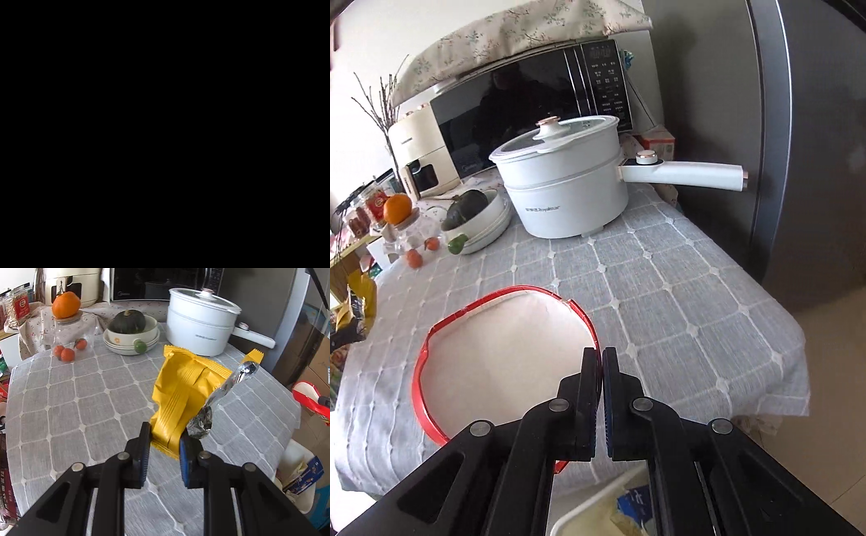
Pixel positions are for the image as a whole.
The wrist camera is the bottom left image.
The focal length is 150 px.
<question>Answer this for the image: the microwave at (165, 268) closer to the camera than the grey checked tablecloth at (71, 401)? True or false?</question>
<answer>False</answer>
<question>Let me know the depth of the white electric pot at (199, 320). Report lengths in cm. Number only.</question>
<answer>35.2</answer>
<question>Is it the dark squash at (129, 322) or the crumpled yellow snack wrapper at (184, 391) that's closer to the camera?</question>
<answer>crumpled yellow snack wrapper</answer>
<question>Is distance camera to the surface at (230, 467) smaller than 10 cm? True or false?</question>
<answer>True</answer>
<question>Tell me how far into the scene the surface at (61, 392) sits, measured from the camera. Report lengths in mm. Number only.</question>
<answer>281</answer>
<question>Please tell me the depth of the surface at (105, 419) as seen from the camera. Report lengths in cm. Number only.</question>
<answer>26.3</answer>
